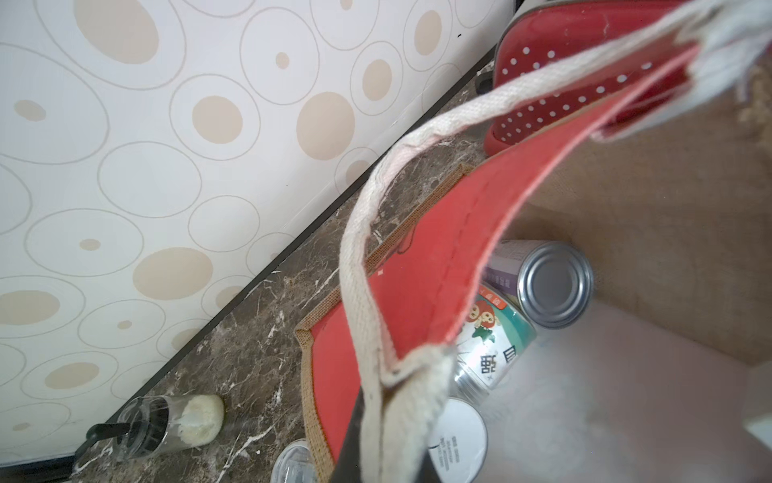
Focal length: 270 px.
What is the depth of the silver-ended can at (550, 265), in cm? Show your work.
Actual size ≈ 7.1 cm
Endpoints: (517, 304), (569, 244)
Size in pixels = √((569 − 517)² + (304 − 244)²) = 79 px
Distance = focal length × actual size / size in pixels = 270 × 7.1 / 79 = 24.3 cm
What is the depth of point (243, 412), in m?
0.405
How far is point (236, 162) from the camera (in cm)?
39.6
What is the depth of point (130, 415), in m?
0.334
